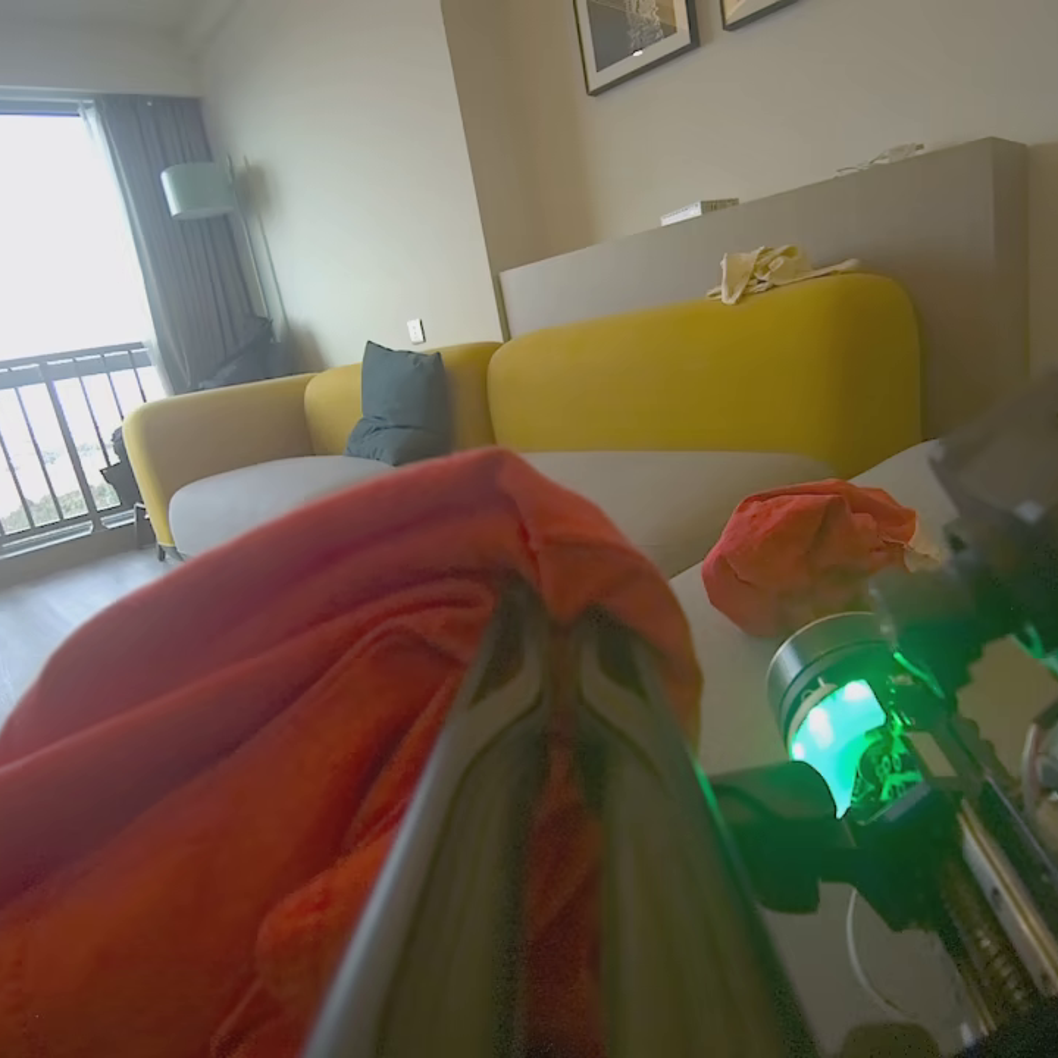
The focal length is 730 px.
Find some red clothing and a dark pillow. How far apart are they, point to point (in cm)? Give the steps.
Red clothing: at (817, 534), depth ~ 56.2 cm
Dark pillow: at (400, 435), depth ~ 208.4 cm
Offset in the image plane ~ 73.7 cm
Depth offset = 208.4 - 56.2 = 152.2 cm
Straight-line distance = sqrt(offset in the image plane**2 + depth offset**2) = sqrt(73.7**2 + 152.2**2) = 169.1 cm
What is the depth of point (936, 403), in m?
1.503
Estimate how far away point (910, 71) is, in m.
1.637
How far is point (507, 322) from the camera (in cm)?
239.5
